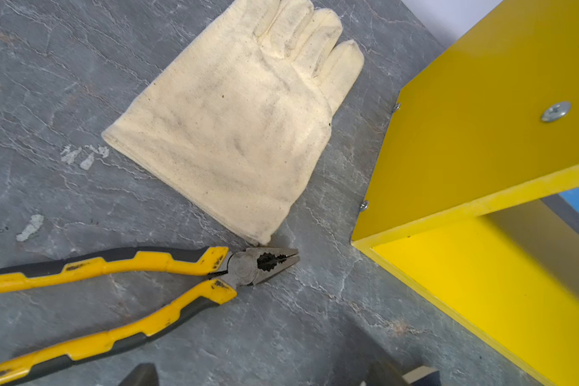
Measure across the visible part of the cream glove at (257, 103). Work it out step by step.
Actual size ≈ 13.5 cm
Edge pixels: (183, 51), (322, 149)
Apparent size = sqrt((322 - 183)^2 + (149 - 51)^2) = 170 px
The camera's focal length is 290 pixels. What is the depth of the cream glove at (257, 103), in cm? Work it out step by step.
Distance from the camera = focal length * actual size / apparent size = 290 * 13.5 / 170 = 23.0 cm
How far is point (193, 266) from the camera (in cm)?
17.6
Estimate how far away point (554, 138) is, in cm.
13.2
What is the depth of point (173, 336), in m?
0.177
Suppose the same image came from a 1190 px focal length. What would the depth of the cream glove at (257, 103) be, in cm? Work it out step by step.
Distance from the camera = focal length * actual size / apparent size = 1190 * 13.5 / 170 = 94.5 cm
